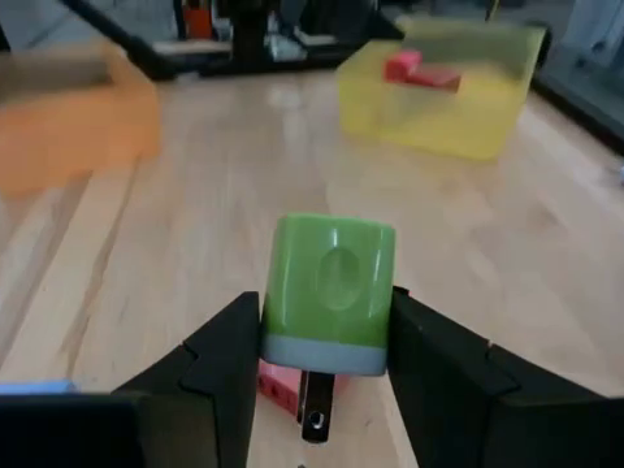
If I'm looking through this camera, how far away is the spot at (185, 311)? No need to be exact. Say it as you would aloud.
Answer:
Two hundred eighty-seven millimetres.
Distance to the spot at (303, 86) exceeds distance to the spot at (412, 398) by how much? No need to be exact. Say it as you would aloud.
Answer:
Five hundred six millimetres.
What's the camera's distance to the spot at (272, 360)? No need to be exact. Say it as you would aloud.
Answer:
Ninety-three millimetres.
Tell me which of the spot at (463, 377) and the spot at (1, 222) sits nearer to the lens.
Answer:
The spot at (463, 377).
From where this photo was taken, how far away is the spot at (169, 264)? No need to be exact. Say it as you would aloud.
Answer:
Three hundred twenty-one millimetres.
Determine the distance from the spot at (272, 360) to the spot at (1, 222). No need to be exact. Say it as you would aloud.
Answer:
Three hundred eighty-one millimetres.
